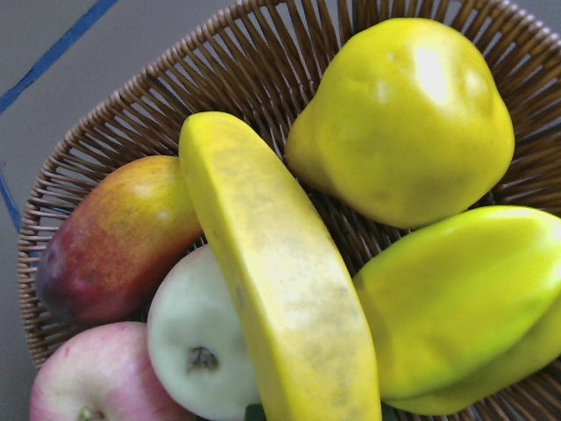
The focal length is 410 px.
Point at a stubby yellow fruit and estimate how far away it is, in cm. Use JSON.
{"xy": [404, 135], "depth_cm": 12.7}
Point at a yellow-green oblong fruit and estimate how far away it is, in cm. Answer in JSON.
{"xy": [454, 294], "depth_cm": 13.4}
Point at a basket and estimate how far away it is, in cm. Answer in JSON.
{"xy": [252, 63], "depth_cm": 20.0}
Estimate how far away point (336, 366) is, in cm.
11.2
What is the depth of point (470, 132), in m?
0.125
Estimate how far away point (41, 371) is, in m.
0.196
